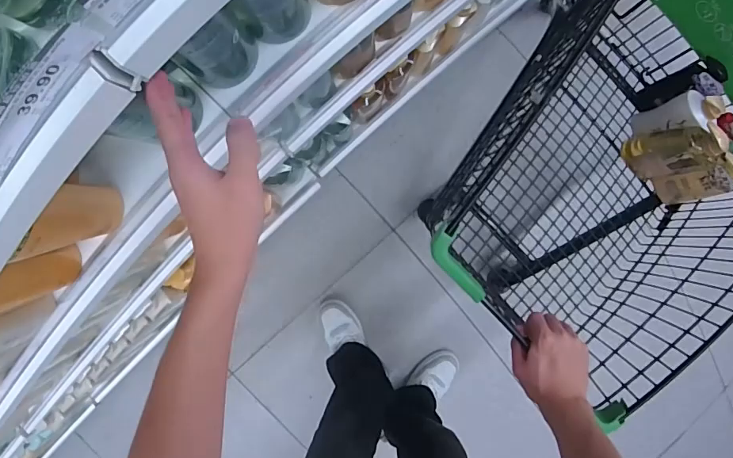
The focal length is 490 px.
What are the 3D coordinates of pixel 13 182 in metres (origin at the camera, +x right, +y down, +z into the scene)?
(-0.190, -0.033, 0.216)

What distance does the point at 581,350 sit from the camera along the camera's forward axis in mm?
527

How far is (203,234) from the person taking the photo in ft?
1.097

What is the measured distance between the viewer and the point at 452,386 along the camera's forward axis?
1278 millimetres

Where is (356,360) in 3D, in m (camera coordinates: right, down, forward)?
(-0.024, 0.340, 1.234)

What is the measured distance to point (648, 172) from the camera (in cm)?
83.1

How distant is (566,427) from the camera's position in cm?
44.9

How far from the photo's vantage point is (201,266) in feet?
1.116

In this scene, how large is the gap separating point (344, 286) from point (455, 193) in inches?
23.33

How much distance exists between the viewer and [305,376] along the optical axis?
132.6cm

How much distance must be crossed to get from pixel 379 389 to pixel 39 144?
1072 millimetres

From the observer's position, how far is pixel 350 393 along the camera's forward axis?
109.4cm

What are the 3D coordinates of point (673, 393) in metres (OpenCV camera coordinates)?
(1.092, 0.503, 1.374)

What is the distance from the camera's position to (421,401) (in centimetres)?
119.4
